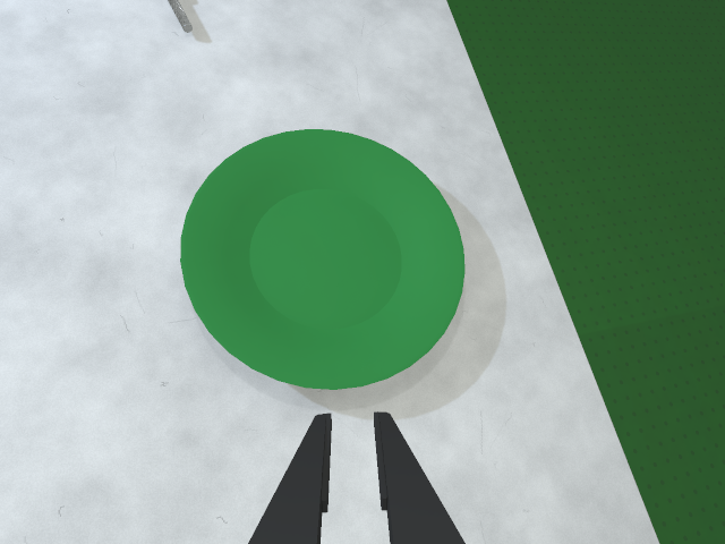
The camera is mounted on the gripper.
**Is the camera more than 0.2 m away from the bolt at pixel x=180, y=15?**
Yes

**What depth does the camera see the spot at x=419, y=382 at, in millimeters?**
292 mm

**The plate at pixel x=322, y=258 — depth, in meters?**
0.308 m

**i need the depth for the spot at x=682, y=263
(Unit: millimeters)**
1461 mm

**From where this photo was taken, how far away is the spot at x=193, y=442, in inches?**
10.0 in

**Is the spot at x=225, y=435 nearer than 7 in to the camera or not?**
No

